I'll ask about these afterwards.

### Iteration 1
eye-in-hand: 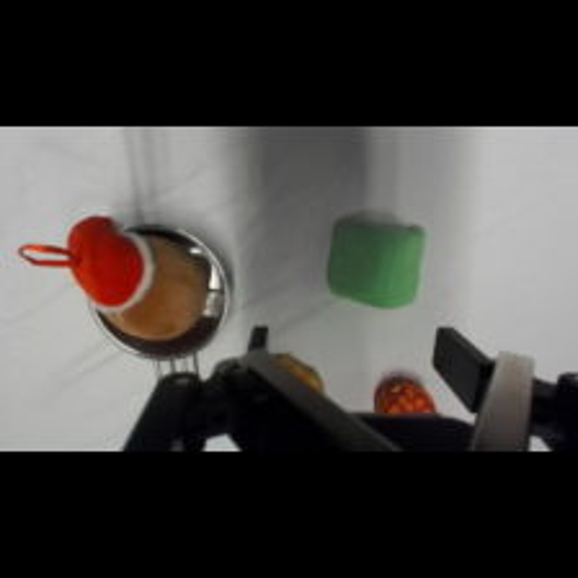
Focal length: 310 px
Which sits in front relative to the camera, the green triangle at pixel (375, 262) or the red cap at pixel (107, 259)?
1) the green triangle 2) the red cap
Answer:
2

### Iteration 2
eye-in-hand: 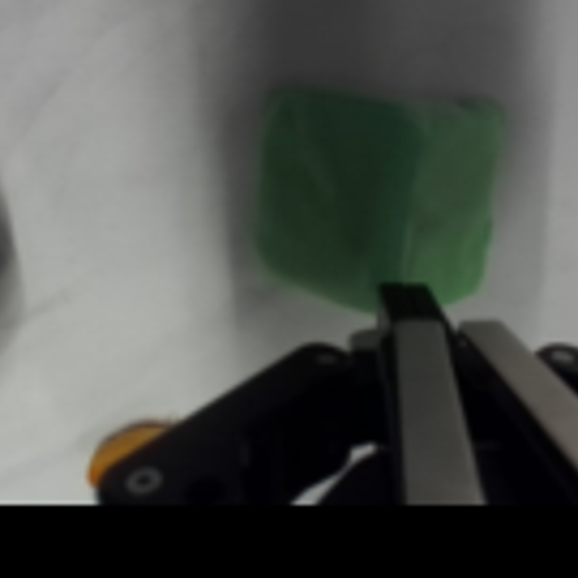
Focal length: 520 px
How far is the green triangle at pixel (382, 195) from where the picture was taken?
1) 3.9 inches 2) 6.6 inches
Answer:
2
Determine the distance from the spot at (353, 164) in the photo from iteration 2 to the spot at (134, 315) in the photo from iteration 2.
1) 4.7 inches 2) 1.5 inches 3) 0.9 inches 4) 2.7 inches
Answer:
1

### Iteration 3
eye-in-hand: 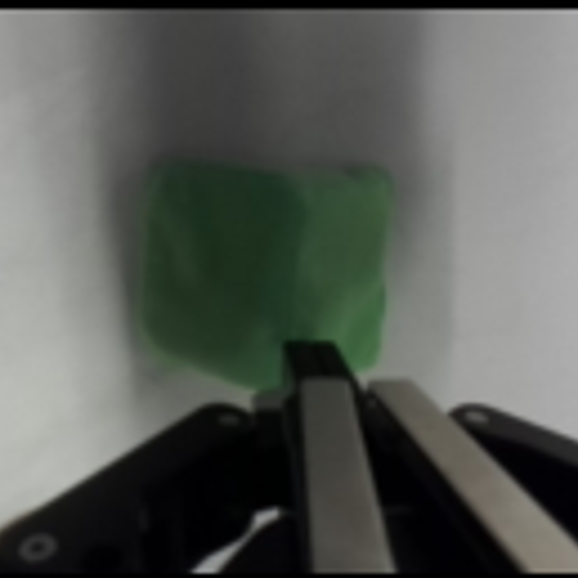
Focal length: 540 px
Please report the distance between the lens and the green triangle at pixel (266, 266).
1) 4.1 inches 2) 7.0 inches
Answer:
2
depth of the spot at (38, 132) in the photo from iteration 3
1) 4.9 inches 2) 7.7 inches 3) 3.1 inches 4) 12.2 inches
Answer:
2
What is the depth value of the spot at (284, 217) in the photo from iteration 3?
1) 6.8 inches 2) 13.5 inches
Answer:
1
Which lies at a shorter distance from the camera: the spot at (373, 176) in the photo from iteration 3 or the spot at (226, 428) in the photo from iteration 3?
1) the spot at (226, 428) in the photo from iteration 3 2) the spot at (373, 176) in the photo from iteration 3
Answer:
1
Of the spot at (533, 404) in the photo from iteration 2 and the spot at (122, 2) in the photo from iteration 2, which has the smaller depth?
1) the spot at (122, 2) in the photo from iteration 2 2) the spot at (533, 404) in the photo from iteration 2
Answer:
2
